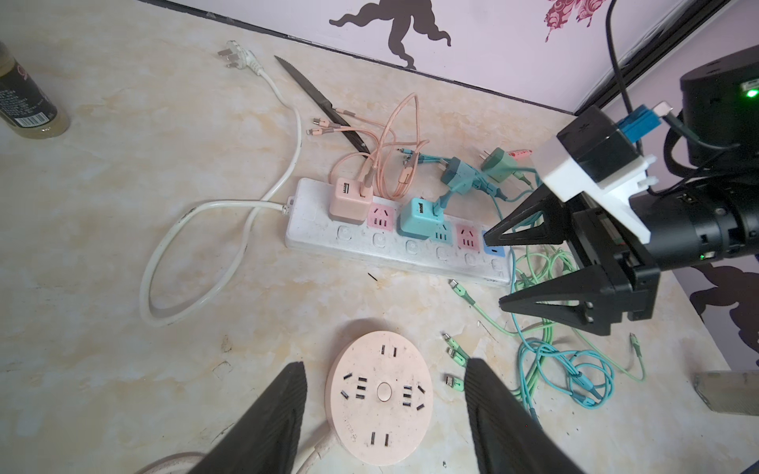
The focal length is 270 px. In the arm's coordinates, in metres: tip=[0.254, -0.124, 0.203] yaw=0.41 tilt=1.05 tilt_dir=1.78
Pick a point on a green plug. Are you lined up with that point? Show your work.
Green plug: pixel (499, 164)
Where the gripper would land if lowered vertically: (317, 390)
Gap right in the image: about 0.267 m
Gap up in the image: about 0.318 m
Image right, in the arm's axes = (cos(yaw), sin(yaw)) = (cos(0.41), sin(0.41)) = (0.917, 0.399)
Image up, in the arm's axes = (-sin(yaw), cos(yaw)) = (-0.399, 0.917)
Move = gap right * image right + gap up * image up = 0.267 * (0.917, 0.399) + 0.318 * (-0.399, 0.917) = (0.118, 0.398) m
Target = tip + move = (0.254, -0.124) + (0.118, 0.398) = (0.372, 0.274) m
Distance to move = sqrt(0.118^2 + 0.398^2) = 0.415 m
Lined up (within 0.02 m)? 0.415 >= 0.02, so no
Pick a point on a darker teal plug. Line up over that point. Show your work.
Darker teal plug: pixel (457, 176)
Where the gripper would land if lowered vertically: (317, 390)
Gap right in the image: about 0.180 m
Gap up in the image: about 0.273 m
Image right, in the arm's axes = (cos(yaw), sin(yaw)) = (cos(0.41), sin(0.41)) = (0.917, 0.399)
Image up, in the arm's axes = (-sin(yaw), cos(yaw)) = (-0.399, 0.917)
Move = gap right * image right + gap up * image up = 0.180 * (0.917, 0.399) + 0.273 * (-0.399, 0.917) = (0.056, 0.322) m
Target = tip + move = (0.254, -0.124) + (0.056, 0.322) = (0.310, 0.198) m
Distance to move = sqrt(0.056^2 + 0.322^2) = 0.327 m
Already lined up (within 0.02 m)? 0.327 >= 0.02, so no
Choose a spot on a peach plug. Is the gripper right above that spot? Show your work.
Peach plug: pixel (349, 202)
Where the gripper would land if lowered vertically: (317, 390)
Gap right in the image: about 0.004 m
Gap up in the image: about 0.154 m
Image right, in the arm's axes = (cos(yaw), sin(yaw)) = (cos(0.41), sin(0.41)) = (0.917, 0.399)
Image up, in the arm's axes = (-sin(yaw), cos(yaw)) = (-0.399, 0.917)
Move = gap right * image right + gap up * image up = 0.004 * (0.917, 0.399) + 0.154 * (-0.399, 0.917) = (-0.058, 0.143) m
Target = tip + move = (0.254, -0.124) + (-0.058, 0.143) = (0.196, 0.019) m
Distance to move = sqrt((-0.058)^2 + 0.143^2) = 0.154 m
Lined up (within 0.02 m)? 0.154 >= 0.02, so no
